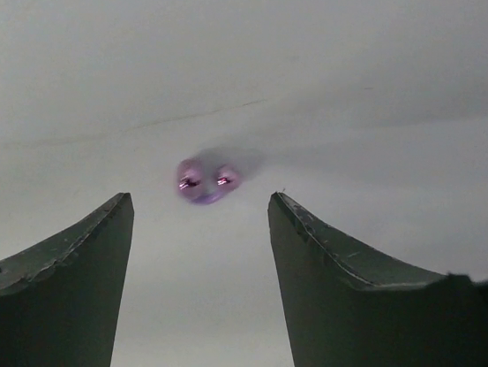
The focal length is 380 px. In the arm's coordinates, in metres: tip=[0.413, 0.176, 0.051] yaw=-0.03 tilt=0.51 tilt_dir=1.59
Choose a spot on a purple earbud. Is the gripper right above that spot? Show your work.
Purple earbud: at (194, 190)
Where the gripper would land: (202, 165)
Offset right in the image ≈ -0.004 m
Offset up in the image ≈ -0.012 m
Image right, in the arm's axes = (cos(yaw), sin(yaw)) = (cos(-0.03), sin(-0.03)) = (1.000, -0.030)
Image up, in the arm's axes = (-sin(yaw), cos(yaw)) = (0.030, 1.000)
Move = offset right × image right + offset up × image up = -0.004 × (1.000, -0.030) + (-0.012) × (0.030, 1.000) = (-0.004, -0.012) m
New position = tip + move = (0.413, 0.176) + (-0.004, -0.012) = (0.409, 0.164) m
Distance to move = √((-0.004)² + (-0.012)²) = 0.013 m
Lined up (within 0.02 m)? 0.013 < 0.02, so yes
